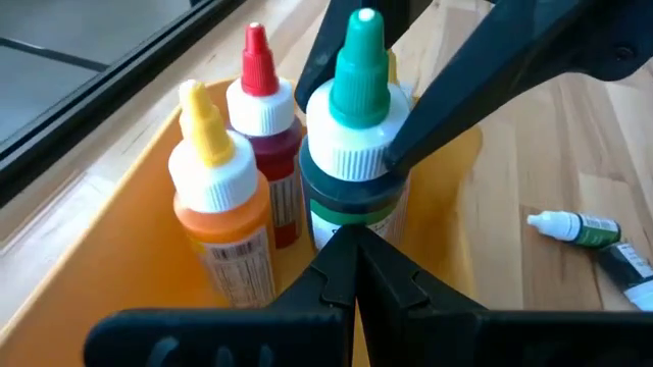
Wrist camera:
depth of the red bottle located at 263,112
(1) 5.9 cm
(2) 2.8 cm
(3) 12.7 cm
(3)
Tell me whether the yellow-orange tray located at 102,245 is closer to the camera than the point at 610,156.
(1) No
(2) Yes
(2)
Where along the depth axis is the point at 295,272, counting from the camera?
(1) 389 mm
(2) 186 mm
(2)
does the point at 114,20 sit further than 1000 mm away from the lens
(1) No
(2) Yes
(2)
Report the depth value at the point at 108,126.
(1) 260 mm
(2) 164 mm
(1)
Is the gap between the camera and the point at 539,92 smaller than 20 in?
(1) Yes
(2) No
(1)
